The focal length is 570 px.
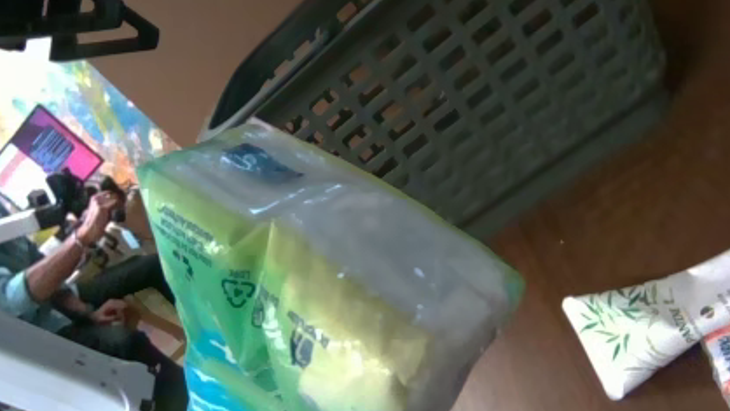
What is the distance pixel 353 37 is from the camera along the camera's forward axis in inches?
18.58

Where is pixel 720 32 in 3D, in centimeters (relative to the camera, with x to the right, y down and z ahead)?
(36.2, -17.6, 59.5)

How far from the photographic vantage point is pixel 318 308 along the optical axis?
68 mm

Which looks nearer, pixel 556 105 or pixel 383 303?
pixel 383 303

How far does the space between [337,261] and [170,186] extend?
29mm

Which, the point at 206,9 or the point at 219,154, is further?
the point at 206,9

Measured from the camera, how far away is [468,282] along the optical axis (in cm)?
7.7

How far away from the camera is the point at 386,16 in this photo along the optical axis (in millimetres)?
468

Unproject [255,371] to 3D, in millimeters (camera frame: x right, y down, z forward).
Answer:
(-17, 26, 88)

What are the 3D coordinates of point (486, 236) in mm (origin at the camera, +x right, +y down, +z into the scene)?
(130, 34, 612)

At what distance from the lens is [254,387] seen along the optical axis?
0.091 meters

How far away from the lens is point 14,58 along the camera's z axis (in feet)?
7.958

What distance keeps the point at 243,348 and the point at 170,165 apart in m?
0.030

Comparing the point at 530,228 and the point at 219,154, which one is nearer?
the point at 219,154

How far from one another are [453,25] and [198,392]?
436mm

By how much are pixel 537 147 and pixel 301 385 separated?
536mm

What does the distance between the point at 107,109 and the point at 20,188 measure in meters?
0.515

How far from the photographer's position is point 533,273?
53.1 centimetres

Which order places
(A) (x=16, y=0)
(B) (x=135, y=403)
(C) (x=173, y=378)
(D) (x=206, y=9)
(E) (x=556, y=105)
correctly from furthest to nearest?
(D) (x=206, y=9)
(E) (x=556, y=105)
(C) (x=173, y=378)
(B) (x=135, y=403)
(A) (x=16, y=0)

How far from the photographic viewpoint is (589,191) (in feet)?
1.830

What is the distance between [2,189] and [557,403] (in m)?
2.682

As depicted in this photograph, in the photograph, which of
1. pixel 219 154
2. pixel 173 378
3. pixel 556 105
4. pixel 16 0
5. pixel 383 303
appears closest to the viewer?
pixel 383 303

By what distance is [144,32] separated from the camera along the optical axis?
16.12 inches
